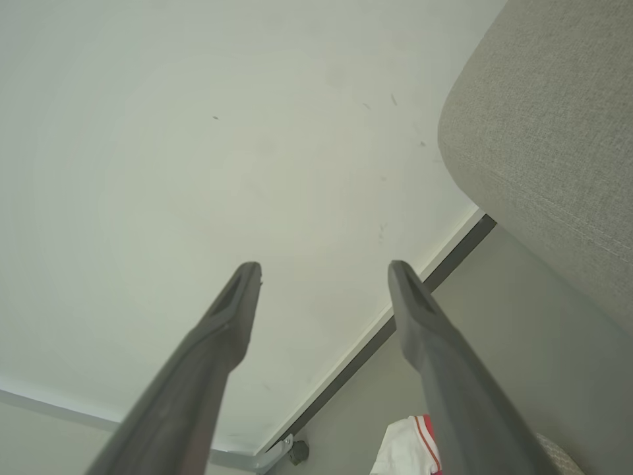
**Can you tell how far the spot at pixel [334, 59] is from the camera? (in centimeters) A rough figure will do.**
51cm, roughly.

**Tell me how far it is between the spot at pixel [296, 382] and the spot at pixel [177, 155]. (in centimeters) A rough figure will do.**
Best guess: 67cm.

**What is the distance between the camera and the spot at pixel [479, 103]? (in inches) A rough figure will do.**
The spot at pixel [479, 103] sits about 13in away.

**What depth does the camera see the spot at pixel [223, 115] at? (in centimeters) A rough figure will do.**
Somewhere near 55cm.

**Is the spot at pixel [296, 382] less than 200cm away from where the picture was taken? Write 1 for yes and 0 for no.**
1

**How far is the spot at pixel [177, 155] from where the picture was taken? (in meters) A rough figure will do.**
About 0.58m.

